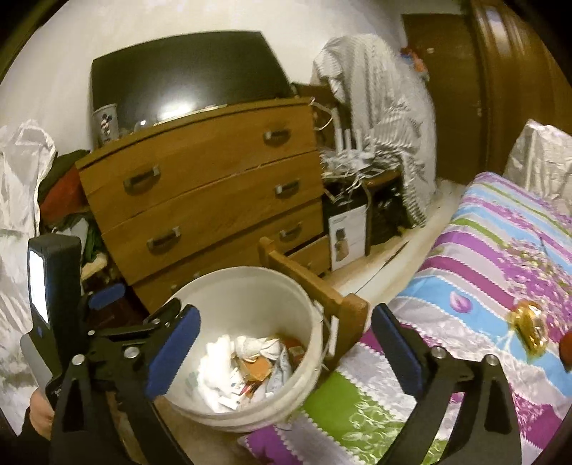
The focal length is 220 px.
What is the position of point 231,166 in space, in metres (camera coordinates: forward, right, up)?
(0.606, -0.160, 0.227)

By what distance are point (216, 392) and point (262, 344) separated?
13.6 centimetres

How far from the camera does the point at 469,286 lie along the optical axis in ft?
0.884

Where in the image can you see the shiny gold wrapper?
[529, 327]

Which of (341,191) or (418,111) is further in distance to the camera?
(418,111)

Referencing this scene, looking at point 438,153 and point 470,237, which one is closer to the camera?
point 470,237

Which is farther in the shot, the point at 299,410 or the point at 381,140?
the point at 381,140

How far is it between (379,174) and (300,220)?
0.511 m

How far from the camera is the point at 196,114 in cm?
48.6

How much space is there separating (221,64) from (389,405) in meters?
1.101

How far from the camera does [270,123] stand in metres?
0.625

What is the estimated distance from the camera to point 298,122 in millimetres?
681

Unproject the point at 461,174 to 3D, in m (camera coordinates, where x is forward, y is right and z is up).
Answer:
(1.755, 1.945, 0.766)

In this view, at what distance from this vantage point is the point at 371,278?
1007mm

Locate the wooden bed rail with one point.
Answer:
(315, 283)

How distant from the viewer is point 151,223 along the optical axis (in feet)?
1.700

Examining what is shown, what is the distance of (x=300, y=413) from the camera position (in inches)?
7.35

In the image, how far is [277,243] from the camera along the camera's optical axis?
2.731 ft

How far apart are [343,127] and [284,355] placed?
1326mm

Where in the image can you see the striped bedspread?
(483, 250)
